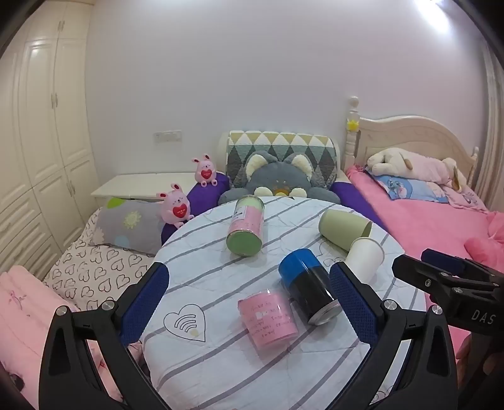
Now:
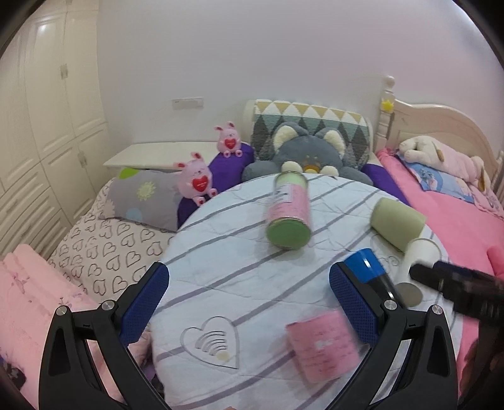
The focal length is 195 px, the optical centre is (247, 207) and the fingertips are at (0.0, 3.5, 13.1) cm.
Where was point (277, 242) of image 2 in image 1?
[235, 250]
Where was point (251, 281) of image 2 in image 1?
[216, 280]
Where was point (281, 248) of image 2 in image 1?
[239, 255]
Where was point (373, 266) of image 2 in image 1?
[305, 261]
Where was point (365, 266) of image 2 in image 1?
[298, 261]
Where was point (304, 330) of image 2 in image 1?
[247, 305]
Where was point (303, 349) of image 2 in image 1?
[248, 320]
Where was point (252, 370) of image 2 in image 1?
[216, 342]
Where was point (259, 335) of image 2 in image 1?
[221, 317]
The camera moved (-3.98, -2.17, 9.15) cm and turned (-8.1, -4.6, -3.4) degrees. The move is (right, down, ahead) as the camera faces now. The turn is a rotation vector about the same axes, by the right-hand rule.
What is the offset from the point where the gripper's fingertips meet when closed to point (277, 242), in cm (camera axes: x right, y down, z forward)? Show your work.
Match in image 1: (235, 250)
Lens distortion: small
Without the rotation = (235, 250) rotated by (8.1, 4.6, 3.4) degrees = (249, 221)
Disparity in x = 249 - 277 = -28 px
Pixels from centre = 249 - 247 = 2 px
Depth = (focal length * move right - pixels from centre * move ahead) / disparity = (195 * (-3.98) - 2 * 9.15) / (-28) = (-776.1 - 18.3) / (-28) = -794.4 / (-28) = 28.4 cm
Right of the camera ~ 4.5 cm
Down from the camera ~ 5.3 cm
From the fingertips = (right, down, depth) - fingertips = (4.5, 5.3, 28.4) - (0.0, 3.5, 13.1) = (4.5, 1.8, 15.3) cm
Between the fingers? no
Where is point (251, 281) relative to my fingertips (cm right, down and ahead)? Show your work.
Match in image 1: (216, 280)
Lens distortion: small
Without the rotation = (216, 280) rotated by (8.1, 4.6, 3.4) degrees = (230, 248)
Disparity in y = 248 - 281 = -33 px
Pixels from centre = 248 - 207 = 41 px
Depth = (focal length * move down - pixels from centre * move ahead) / disparity = (195 * (-2.17) - 41 * 9.15) / (-33) = (-423.15 - 375.15) / (-33) = -798.3 / (-33) = 24.2 cm
Right of the camera ~ 0.5 cm
Down from the camera ~ 9.8 cm
From the fingertips = (right, down, depth) - fingertips = (0.5, 9.8, 24.2) - (0.0, 3.5, 13.1) = (0.5, 6.3, 11.1) cm
Between the fingers? no
